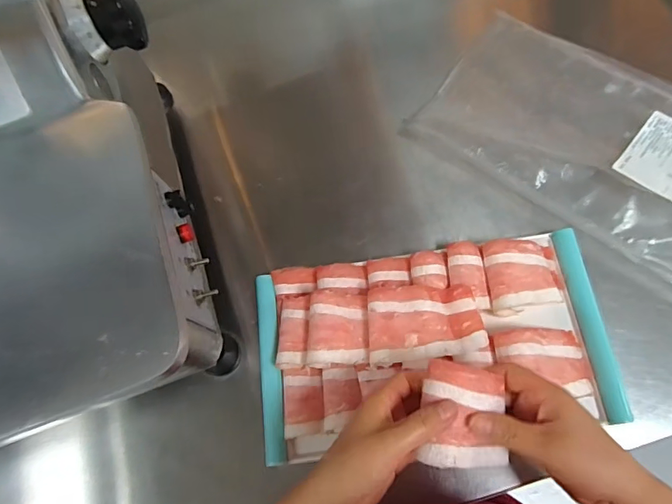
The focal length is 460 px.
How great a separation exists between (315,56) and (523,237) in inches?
29.91

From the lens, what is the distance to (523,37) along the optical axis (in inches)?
23.28

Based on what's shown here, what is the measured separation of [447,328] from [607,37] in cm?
54.0

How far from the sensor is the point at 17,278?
0.424m

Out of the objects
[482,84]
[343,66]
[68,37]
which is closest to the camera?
[68,37]

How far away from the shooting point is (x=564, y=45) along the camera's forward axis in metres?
0.575

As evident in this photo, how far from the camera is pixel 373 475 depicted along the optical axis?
1.060ft

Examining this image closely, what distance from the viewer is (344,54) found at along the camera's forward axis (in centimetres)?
109.4

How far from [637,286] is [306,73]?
85.7 centimetres

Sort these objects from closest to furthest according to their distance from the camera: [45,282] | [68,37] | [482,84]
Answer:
[68,37] → [45,282] → [482,84]

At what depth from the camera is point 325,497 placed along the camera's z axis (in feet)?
1.048

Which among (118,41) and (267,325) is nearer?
(118,41)

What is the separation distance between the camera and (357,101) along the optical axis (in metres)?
1.149

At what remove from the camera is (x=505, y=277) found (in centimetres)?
46.0

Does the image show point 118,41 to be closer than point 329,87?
Yes

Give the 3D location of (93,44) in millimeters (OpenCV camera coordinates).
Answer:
(-217, -186, 415)

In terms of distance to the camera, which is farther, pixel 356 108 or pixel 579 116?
pixel 356 108

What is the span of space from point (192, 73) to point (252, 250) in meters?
0.509

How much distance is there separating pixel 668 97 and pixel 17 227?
27.24 inches

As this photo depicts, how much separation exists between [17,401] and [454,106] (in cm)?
54.1

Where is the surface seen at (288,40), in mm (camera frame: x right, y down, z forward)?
(-108, -478, 1047)

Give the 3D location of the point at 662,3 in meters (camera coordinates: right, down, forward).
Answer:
(0.413, -0.314, 0.587)

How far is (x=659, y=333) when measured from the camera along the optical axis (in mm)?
468
